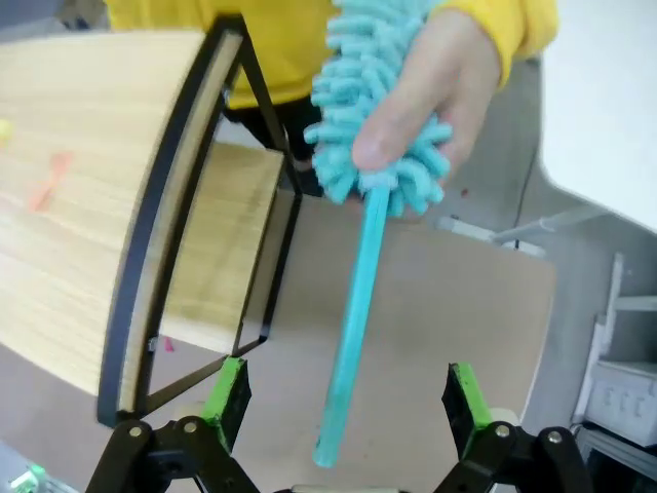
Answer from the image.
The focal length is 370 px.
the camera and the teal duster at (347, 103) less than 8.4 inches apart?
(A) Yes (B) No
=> A
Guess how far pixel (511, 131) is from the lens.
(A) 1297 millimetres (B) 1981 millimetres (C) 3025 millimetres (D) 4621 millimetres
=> A
